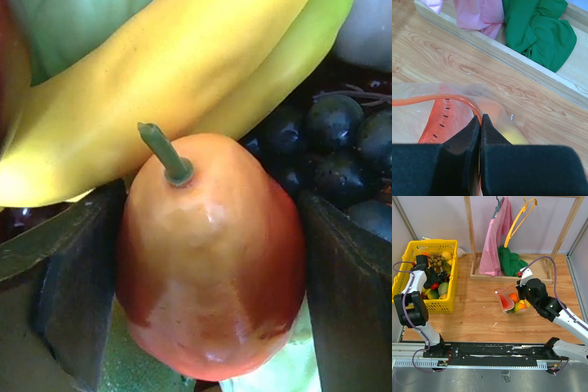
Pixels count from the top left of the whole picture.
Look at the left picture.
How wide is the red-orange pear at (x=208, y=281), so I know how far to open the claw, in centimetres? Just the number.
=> 5.2
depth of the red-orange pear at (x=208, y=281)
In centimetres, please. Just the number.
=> 10.4
